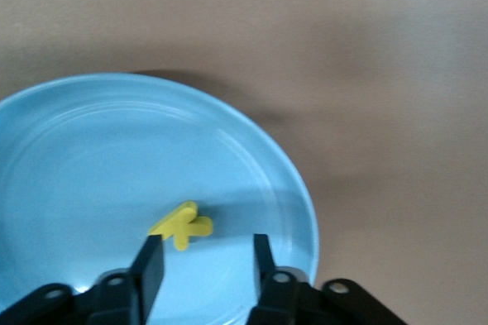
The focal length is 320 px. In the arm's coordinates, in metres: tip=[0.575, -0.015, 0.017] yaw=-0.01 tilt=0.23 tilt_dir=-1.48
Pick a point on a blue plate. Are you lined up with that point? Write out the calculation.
Blue plate: pixel (60, 168)
Going straight down, the gripper lands at: (209, 233)
Error right in the picture ≈ -0.076 m
Error up in the picture ≈ 0.040 m
Picture right, in the arm's axes = (cos(yaw), sin(yaw)) = (cos(-0.01), sin(-0.01)) = (1.000, -0.010)
Picture up, in the arm's axes = (-sin(yaw), cos(yaw)) = (0.010, 1.000)
Move = error right × picture right + error up × picture up = -0.076 × (1.000, -0.010) + 0.040 × (0.010, 1.000) = (-0.076, 0.041) m
Target = tip + move = (0.575, -0.015) + (-0.076, 0.041) = (0.499, 0.026) m
Distance to move = √((-0.076)² + 0.041²) = 0.086 m
Lined up (within 0.02 m)? 0.086 ≥ 0.02, so no
